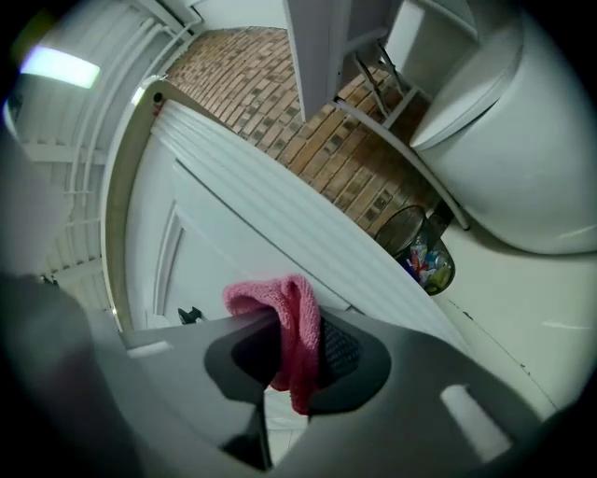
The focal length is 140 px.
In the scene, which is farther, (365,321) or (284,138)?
(284,138)

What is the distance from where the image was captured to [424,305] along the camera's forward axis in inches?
4.00

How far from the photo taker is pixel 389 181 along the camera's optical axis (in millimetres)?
493

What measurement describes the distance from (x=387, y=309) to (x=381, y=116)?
0.74 meters

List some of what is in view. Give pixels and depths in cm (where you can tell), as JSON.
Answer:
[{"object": "wire bin", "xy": [422, 249]}, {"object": "pink cloth", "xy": [292, 330], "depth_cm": 8.5}]

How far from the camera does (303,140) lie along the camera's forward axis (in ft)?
1.68

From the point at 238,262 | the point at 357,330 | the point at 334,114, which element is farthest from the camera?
the point at 334,114

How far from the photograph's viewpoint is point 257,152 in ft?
0.32

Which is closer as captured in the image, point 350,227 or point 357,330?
point 357,330

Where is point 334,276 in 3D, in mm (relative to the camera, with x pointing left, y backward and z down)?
(-27, -108, 31)

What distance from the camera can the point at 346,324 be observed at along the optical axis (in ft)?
0.24

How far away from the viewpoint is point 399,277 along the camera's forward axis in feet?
0.33

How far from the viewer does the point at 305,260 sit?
10.9 centimetres

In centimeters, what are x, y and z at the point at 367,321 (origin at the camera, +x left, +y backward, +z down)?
(-4.1, -7.2, 5.0)

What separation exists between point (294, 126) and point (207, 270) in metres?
0.63

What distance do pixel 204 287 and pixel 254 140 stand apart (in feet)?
2.08

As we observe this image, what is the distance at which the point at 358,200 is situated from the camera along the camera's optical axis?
52.8 centimetres

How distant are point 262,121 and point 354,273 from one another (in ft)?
2.32
